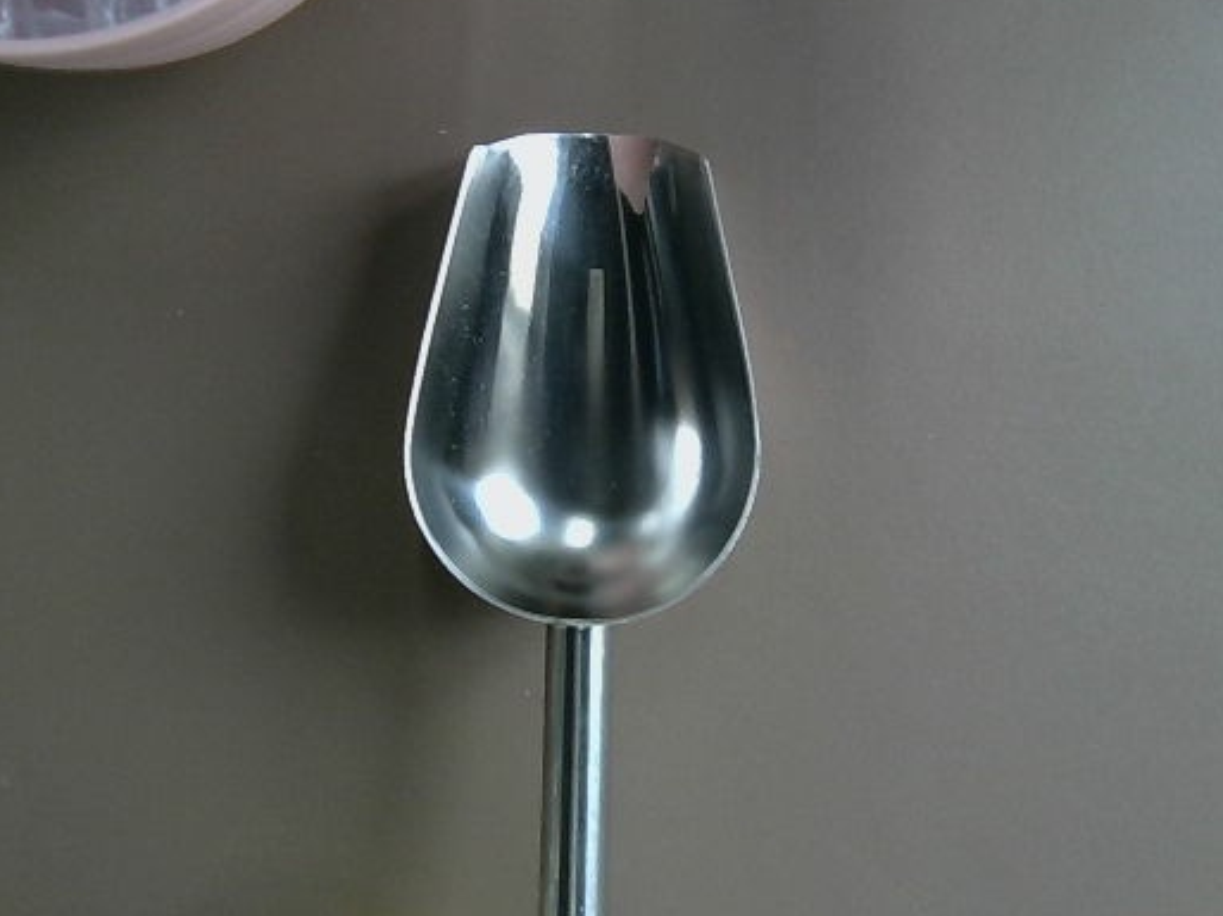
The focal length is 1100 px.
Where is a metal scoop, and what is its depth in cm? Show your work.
Pixel: (581, 438)
Opposite edges: (419, 525), (704, 579)
Size in pixels = √((704 - 419)² + (579 - 525)²) = 290 px
Actual size ≈ 7.9 cm
Depth = focal length · actual size / size in pixels = 1100 · 7.9 / 290 = 30.0 cm
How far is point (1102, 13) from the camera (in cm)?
33.6
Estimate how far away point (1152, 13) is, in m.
0.335
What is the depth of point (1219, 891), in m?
0.343
